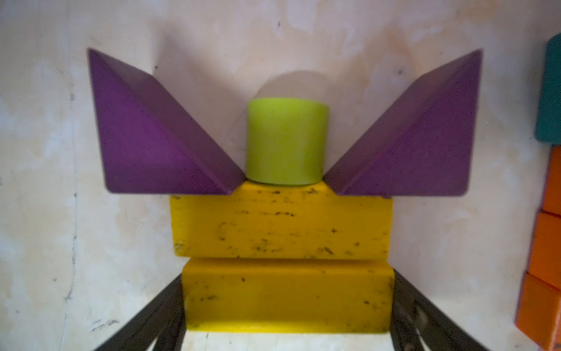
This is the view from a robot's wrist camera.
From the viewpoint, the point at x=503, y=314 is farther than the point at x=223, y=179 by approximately 3.3 centimeters.
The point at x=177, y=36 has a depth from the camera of 8.7 centimeters.
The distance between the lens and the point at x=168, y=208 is 9.7 centimeters.
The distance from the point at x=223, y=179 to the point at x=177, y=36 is 6.6 centimeters.
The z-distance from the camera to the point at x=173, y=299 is 8.0 centimeters.
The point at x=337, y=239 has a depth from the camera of 7.9 centimeters.
